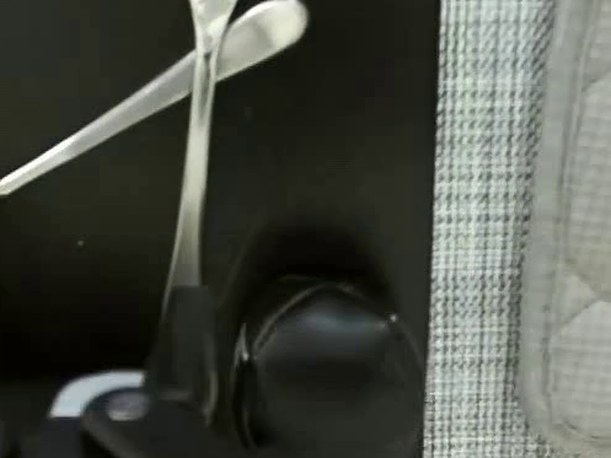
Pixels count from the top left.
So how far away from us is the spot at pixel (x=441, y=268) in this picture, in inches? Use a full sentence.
The distance between the camera and the spot at pixel (x=441, y=268) comes out to 11 inches.
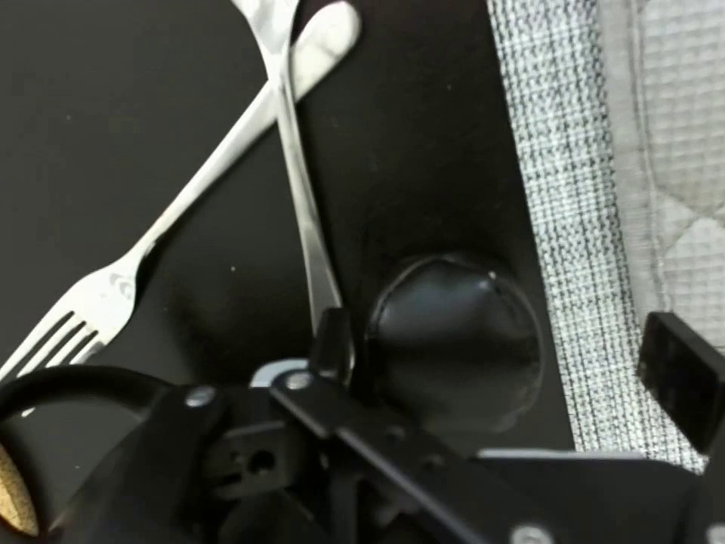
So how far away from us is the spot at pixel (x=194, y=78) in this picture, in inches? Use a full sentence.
The distance between the camera and the spot at pixel (x=194, y=78) comes out to 7 inches.
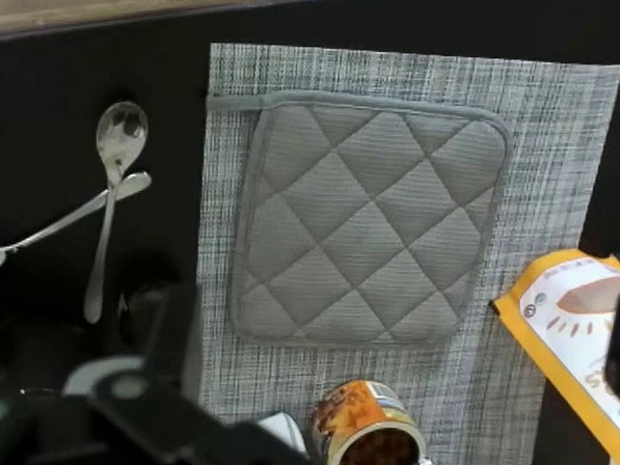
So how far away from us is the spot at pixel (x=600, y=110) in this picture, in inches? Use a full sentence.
The distance between the camera and the spot at pixel (x=600, y=110) comes out to 24 inches.
